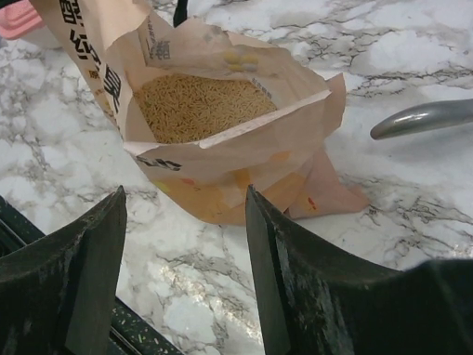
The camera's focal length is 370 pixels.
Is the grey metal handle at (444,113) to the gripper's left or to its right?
Right.
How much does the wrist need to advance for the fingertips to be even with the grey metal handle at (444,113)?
10.1 centimetres.
